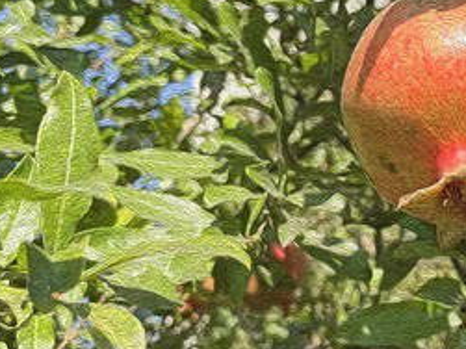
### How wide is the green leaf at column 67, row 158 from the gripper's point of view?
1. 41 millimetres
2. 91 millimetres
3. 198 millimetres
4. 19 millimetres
4. 19 millimetres

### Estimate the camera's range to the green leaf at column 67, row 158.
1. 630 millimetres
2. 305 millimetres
1. 630 millimetres

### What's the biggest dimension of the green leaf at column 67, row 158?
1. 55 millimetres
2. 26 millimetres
1. 55 millimetres

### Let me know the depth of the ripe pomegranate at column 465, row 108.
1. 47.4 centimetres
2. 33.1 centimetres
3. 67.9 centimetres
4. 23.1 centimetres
3. 67.9 centimetres

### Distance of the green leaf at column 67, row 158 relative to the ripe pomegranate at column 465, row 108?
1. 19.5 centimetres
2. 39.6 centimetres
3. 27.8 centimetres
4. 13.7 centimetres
4. 13.7 centimetres

